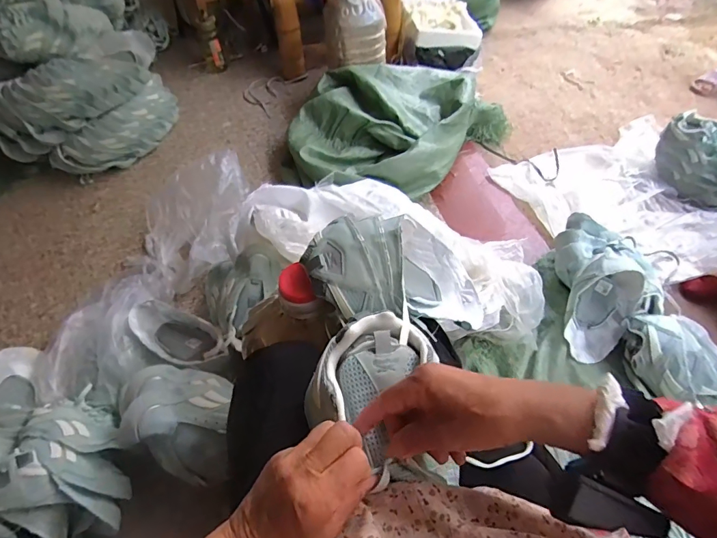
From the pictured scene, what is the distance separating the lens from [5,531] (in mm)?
634

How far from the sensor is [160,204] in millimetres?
1095

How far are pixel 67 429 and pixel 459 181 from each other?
1.12 meters

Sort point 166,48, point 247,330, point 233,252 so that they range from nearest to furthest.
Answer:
1. point 247,330
2. point 233,252
3. point 166,48

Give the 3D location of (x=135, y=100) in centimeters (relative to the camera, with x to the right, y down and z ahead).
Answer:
(-74.6, -56.5, 138.7)

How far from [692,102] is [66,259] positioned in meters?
2.39

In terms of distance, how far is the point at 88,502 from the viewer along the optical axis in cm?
66.1

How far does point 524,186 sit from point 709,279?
49.6 centimetres

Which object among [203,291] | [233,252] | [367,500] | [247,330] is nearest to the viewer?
[367,500]

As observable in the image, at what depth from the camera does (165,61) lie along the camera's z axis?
1.95 metres

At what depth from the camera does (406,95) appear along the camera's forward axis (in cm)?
135.9

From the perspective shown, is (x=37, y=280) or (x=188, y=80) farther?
(x=188, y=80)

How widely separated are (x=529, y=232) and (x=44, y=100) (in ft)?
4.76

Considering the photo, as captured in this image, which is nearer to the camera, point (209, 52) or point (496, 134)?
point (496, 134)

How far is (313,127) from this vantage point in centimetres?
127.0

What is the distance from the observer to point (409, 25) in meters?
1.58

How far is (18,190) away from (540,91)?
195.3cm

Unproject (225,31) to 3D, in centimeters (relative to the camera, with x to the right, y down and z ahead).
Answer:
(-59.5, -105.8, 184.8)

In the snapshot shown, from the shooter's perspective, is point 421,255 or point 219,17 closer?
point 421,255

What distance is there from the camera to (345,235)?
0.50 meters

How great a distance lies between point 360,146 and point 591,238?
0.68 meters

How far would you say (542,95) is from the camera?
1728 mm

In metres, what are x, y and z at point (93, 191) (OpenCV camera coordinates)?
(-0.823, -0.240, 1.286)
